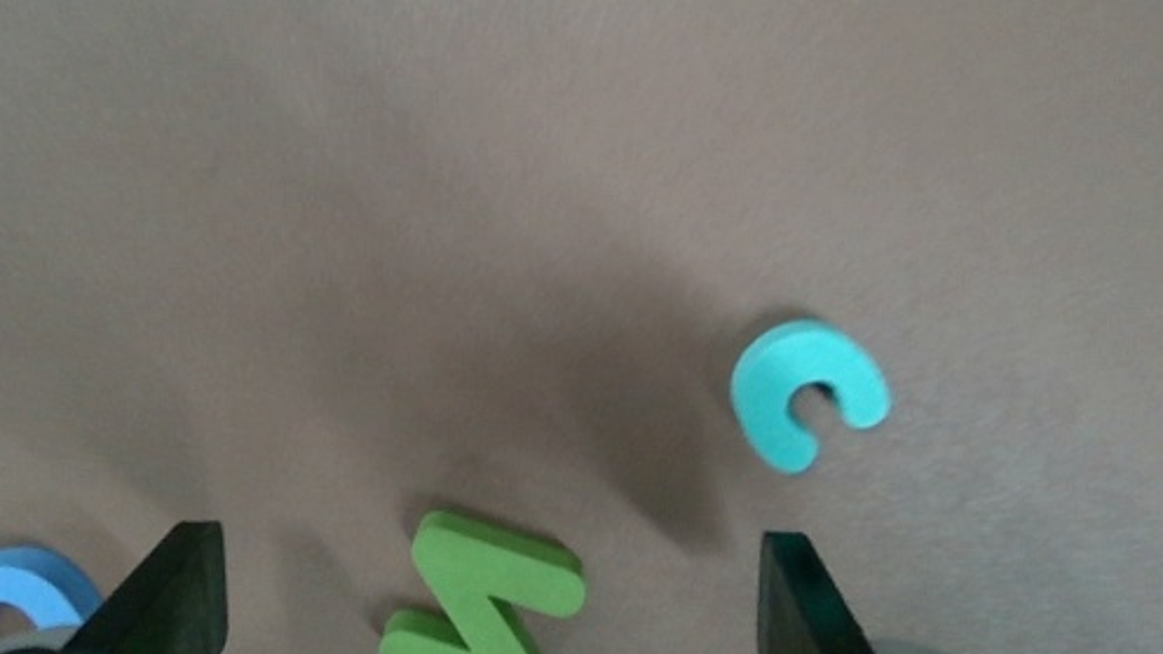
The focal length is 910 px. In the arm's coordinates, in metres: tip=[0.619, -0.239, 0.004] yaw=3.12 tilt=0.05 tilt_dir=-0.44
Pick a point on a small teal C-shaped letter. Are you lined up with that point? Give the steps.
Small teal C-shaped letter: pixel (803, 355)
Spot straight below the gripper: (494, 573)
Offset right in the image ≈ 0.055 m
Offset up in the image ≈ 0.040 m
Image right, in the arm's axes = (cos(yaw), sin(yaw)) = (cos(3.12), sin(3.12)) = (-1.000, 0.022)
Image up, in the arm's axes = (-sin(yaw), cos(yaw)) = (-0.022, -1.000)
Move = offset right × image right + offset up × image up = 0.055 × (-1.000, 0.022) + 0.040 × (-0.022, -1.000) = (-0.056, -0.039) m
New position = tip + move = (0.619, -0.239) + (-0.056, -0.039) = (0.563, -0.278) m
Length of the move = √((-0.056)² + (-0.039)²) = 0.068 m
Lined up (within 0.02 m)? 0.068 ≥ 0.02, so no
